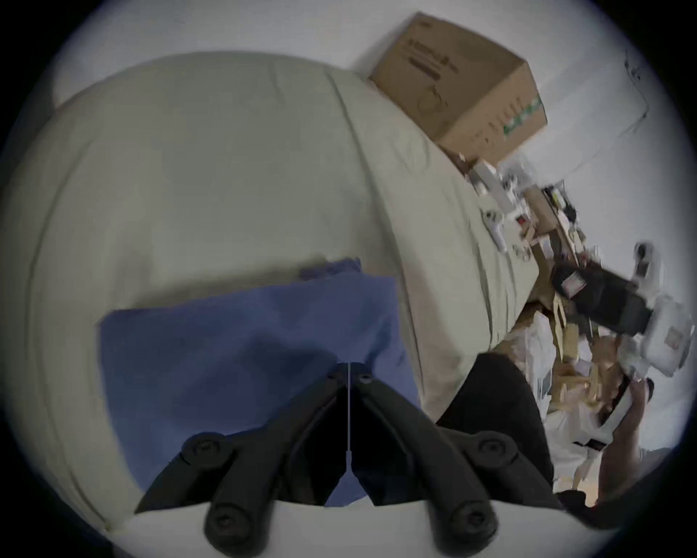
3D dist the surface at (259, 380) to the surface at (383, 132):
50.6 centimetres.
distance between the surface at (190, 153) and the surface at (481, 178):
99.0 centimetres.
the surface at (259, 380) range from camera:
12.2 centimetres.
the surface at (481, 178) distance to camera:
71.5 centimetres.
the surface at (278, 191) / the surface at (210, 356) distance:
17.2 centimetres.
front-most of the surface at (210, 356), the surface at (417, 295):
The surface at (210, 356).
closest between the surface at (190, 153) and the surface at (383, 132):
The surface at (190, 153).
